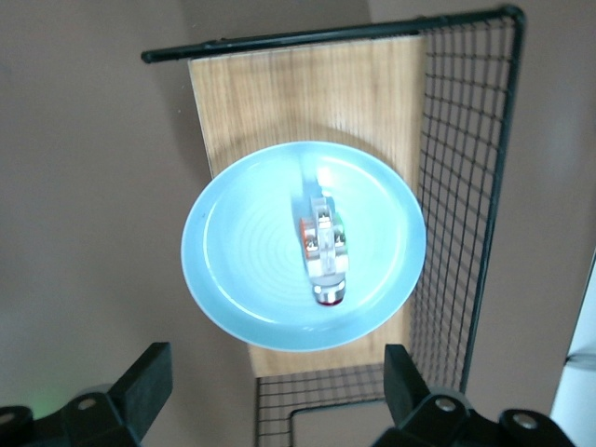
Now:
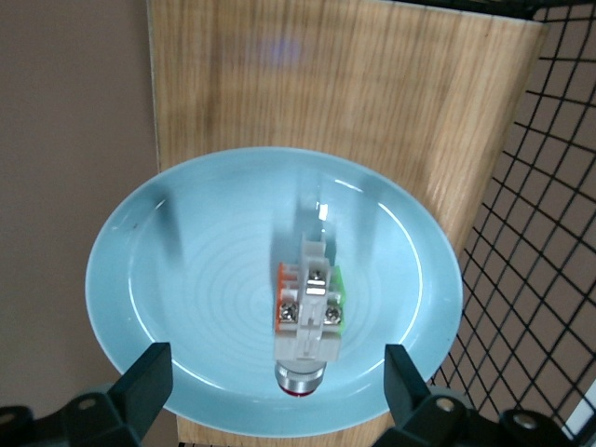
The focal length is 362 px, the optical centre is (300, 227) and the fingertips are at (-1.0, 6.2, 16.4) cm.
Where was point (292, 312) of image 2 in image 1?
[313, 242]
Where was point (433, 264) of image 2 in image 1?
[399, 200]
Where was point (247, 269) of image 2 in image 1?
[279, 229]
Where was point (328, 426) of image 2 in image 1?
[361, 332]
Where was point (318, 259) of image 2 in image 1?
[322, 206]
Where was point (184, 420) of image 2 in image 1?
[255, 348]
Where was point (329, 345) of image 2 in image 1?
[342, 260]
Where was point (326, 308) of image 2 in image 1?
[334, 235]
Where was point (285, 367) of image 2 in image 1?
[318, 284]
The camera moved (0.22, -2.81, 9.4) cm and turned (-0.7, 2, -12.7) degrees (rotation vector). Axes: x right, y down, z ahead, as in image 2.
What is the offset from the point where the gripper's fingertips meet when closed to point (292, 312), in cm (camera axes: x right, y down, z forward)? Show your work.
Same point in image 1: (313, 242)
Lens distortion: small
Without the rotation = (313, 242) rotated by (0.7, -2, 12.7) degrees = (297, 239)
Disparity in y = 239 - 312 = -73 px
Pixels from centre = 239 - 227 = 12 px
Depth = (focal length × move down - pixels from centre × move ahead) / disparity = (362 × (-2.81) - 12 × 9.4) / (-73) = (-1017.22 - 112.8) / (-73) = -1130.02 / (-73) = 15.5 cm
Right of the camera = (x - centre x) × depth / focal length = (292 - 300) × 15.5 / 362 = -0.3 cm
Down from the camera = (y - centre y) × depth / focal length = (312 - 227) × 15.5 / 362 = 3.6 cm
From the fingertips = (right, down, depth) - fingertips = (-0.3, 3.6, 15.5) - (-1.0, 6.2, 16.4) = (0.7, -2.6, -0.9) cm
Between the fingers? no
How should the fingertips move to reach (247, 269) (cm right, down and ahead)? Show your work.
Same point in image 1: (279, 229)
Lens distortion: small
Without the rotation = (279, 229) rotated by (0.7, -2, 12.7) degrees = (267, 219)
Disparity in y = 219 - 269 = -50 px
Pixels from centre = 219 - 227 = -8 px
Depth = (focal length × move down - pixels from centre × move ahead) / disparity = (362 × (-2.81) - (-8) × 9.4) / (-50) = (-1017.22 - (-75.2)) / (-50) = -942.02 / (-50) = 18.8 cm
Right of the camera = (x - centre x) × depth / focal length = (247 - 300) × 18.8 / 362 = -2.8 cm
Down from the camera = (y - centre y) × depth / focal length = (269 - 227) × 18.8 / 362 = 2.2 cm
From the fingertips = (right, down, depth) - fingertips = (-2.8, 2.2, 18.8) - (-1.0, 6.2, 16.4) = (-1.8, -4.0, 2.4) cm
Between the fingers? no
